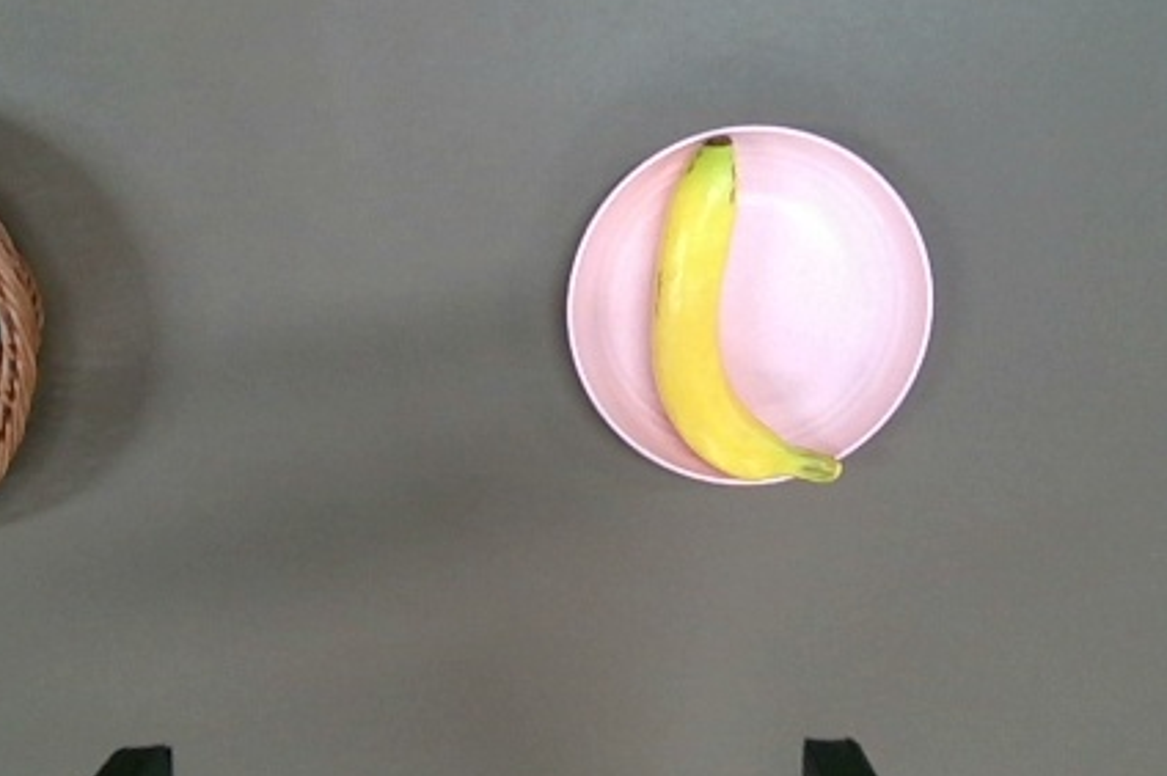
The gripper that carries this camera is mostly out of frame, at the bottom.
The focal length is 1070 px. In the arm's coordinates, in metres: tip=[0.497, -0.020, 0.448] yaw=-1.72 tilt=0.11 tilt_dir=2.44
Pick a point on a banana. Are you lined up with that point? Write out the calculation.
Banana: at (703, 403)
Going straight down, the gripper lands at: (578, 315)
Gap right in the image ≈ 0.067 m
Gap up in the image ≈ -0.046 m
Image right, in the arm's axes = (cos(yaw), sin(yaw)) = (cos(-1.72), sin(-1.72)) = (-0.149, -0.989)
Image up, in the arm's axes = (-sin(yaw), cos(yaw)) = (0.989, -0.149)
Move = gap right × image right + gap up × image up = 0.067 × (-0.149, -0.989) + (-0.046) × (0.989, -0.149) = (-0.055, -0.059) m
Goal = tip + move = (0.497, -0.020) + (-0.055, -0.059) = (0.442, -0.079) m
Distance to move = √((-0.055)² + (-0.059)²) = 0.081 m
Lined up (within 0.02 m)? 0.081 ≥ 0.02, so no
